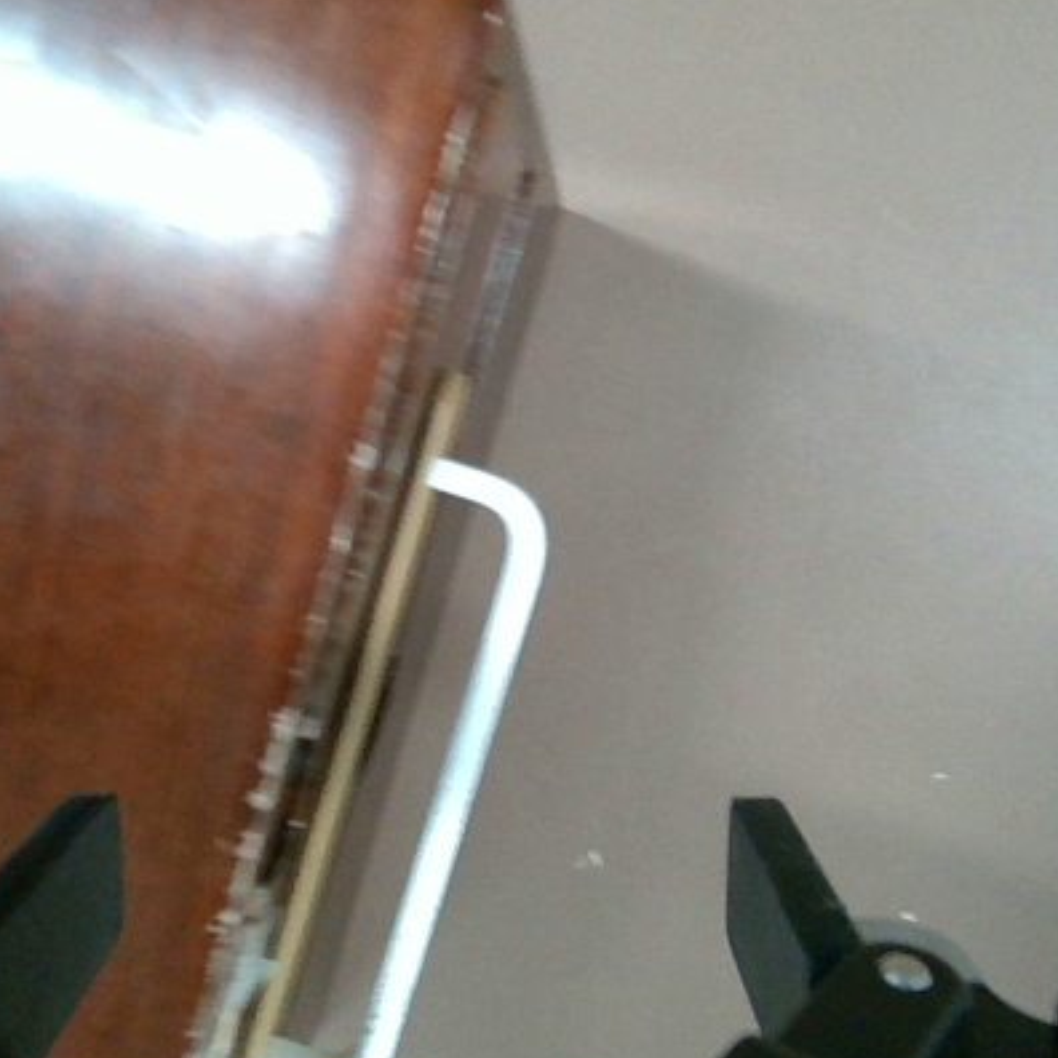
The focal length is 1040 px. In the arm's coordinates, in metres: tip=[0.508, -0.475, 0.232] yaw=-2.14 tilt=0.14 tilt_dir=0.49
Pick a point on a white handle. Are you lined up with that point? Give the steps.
White handle: pixel (514, 615)
Where the gripper would land: (491, 708)
Error right in the image: about 0.007 m
Error up in the image: about 0.023 m
Image right, in the arm's axes = (cos(yaw), sin(yaw)) = (cos(-2.14), sin(-2.14)) = (-0.539, -0.842)
Image up, in the arm's axes = (-sin(yaw), cos(yaw)) = (0.842, -0.539)
Move = error right * image right + error up * image up = 0.007 * (-0.539, -0.842) + 0.023 * (0.842, -0.539) = (0.016, -0.018) m
New position = tip + move = (0.508, -0.475) + (0.016, -0.018) = (0.524, -0.493) m
Distance to move = sqrt(0.016^2 + (-0.018)^2) = 0.024 m
Lined up (within 0.02 m)? 0.024 >= 0.02, so no
